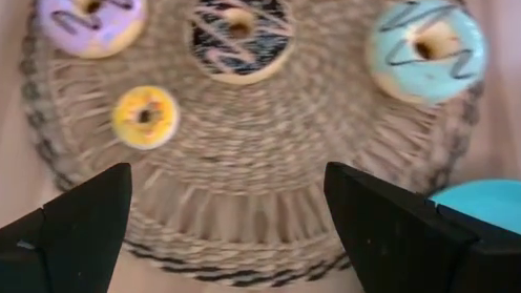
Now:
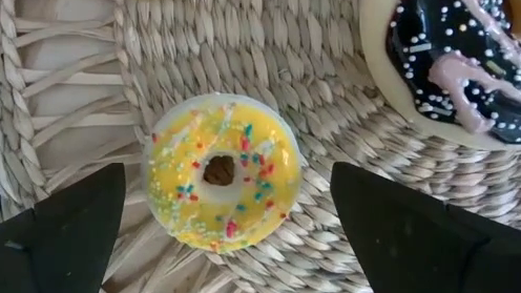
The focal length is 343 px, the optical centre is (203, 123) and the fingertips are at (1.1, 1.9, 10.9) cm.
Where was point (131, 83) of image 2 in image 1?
[105, 94]
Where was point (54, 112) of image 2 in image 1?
[75, 113]
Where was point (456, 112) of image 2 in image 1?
[219, 68]
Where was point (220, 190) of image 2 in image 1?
[144, 124]
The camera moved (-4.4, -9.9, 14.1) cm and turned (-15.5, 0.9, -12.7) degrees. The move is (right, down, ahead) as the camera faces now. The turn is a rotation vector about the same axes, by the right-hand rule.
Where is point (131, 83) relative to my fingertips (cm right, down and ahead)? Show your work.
Same point in image 1: (105, 94)
Lens distortion: small
Without the rotation = (105, 94) rotated by (15.5, -0.9, 12.7) degrees = (112, -28)
Parallax in y = -28 − 83 = -111 px
Pixels from centre = -28 − 123 = -151 px
Depth = (focal length × move down − pixels from centre × move ahead) / parallax = (343 × (-9.9) − (-151) × 14.1) / (-111) = (-3395.7 − (-2129.1)) / (-111) = -1266.6 / (-111) = 11.4 cm
Right of the camera = (x − centre x) × depth / focal length = (131 − 203) × 11.4 / 343 = -2.4 cm
Down from the camera = (y − centre y) × depth / focal length = (83 − 123) × 11.4 / 343 = -1.3 cm
Offset = (right, down, depth) − fingertips = (-2.4, -1.3, 11.4) − (1.1, 1.9, 10.9) = (-3.5, -3.2, 0.5) cm
Between the fingers? no
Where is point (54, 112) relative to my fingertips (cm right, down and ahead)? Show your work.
Same point in image 1: (75, 113)
Lens distortion: small
Without the rotation = (75, 113) rotated by (15.5, -0.9, 12.7) degrees = (78, -14)
Parallax in y = -14 − 112 = -126 px
Pixels from centre = -14 − 123 = -137 px
Depth = (focal length × move down − pixels from centre × move ahead) / parallax = (343 × (-9.9) − (-137) × 14.1) / (-126) = (-3395.7 − (-1931.7)) / (-126) = -1464 / (-126) = 11.6 cm
Right of the camera = (x − centre x) × depth / focal length = (54 − 203) × 11.6 / 343 = -5.0 cm
Down from the camera = (y − centre y) × depth / focal length = (112 − 123) × 11.6 / 343 = -0.4 cm
Offset = (right, down, depth) − fingertips = (-5.0, -0.4, 11.6) − (1.1, 1.9, 10.9) = (-6.1, -2.3, 0.7) cm
Between the fingers? no
